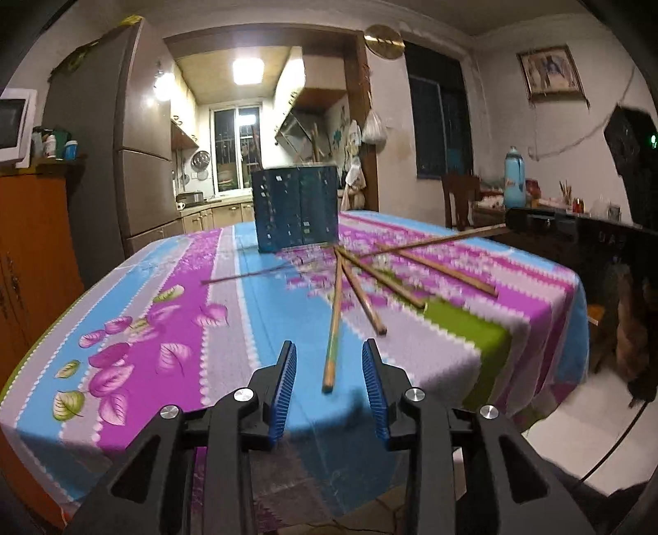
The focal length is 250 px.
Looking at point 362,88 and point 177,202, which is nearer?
point 362,88

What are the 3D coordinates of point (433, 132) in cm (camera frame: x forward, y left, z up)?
(173.2, -88.3, 124.1)

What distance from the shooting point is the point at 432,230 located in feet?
1.755

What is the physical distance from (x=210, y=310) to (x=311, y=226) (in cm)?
23.9

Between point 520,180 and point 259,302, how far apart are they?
1.434 metres

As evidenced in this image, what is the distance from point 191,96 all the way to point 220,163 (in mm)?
1175

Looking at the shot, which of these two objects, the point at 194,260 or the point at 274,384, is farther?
the point at 194,260

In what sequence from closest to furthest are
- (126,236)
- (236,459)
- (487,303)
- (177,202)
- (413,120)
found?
(236,459) < (487,303) < (126,236) < (413,120) < (177,202)

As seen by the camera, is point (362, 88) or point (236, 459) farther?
point (362, 88)

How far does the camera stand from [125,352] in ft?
0.512

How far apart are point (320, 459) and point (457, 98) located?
2.740 metres

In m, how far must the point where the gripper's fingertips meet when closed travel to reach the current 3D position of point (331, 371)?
0.023

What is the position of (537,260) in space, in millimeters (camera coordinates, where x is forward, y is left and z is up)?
(321, -356, 33)

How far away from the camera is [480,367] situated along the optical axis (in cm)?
14.4

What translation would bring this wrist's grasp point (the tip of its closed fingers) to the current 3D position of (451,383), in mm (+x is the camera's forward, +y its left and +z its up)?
(4, -77, -29)

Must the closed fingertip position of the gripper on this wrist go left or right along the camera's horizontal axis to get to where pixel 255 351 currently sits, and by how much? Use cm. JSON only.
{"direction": "left", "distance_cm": 5.0}

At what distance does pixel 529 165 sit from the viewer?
59.46 inches

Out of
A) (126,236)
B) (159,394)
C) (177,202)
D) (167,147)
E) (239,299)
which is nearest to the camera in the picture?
(159,394)

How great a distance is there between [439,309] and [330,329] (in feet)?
0.327

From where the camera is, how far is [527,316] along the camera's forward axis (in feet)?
0.579

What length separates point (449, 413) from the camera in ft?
0.224

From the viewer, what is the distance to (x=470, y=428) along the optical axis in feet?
0.201

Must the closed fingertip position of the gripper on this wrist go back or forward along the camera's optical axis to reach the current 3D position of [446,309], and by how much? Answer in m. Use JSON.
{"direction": "forward", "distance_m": 0.075}

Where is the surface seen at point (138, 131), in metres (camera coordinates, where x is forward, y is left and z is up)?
(0.687, 0.782, 0.617)

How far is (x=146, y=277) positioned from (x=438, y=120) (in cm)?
231.6

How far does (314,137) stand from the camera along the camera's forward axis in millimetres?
2193

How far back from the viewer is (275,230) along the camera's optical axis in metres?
0.400
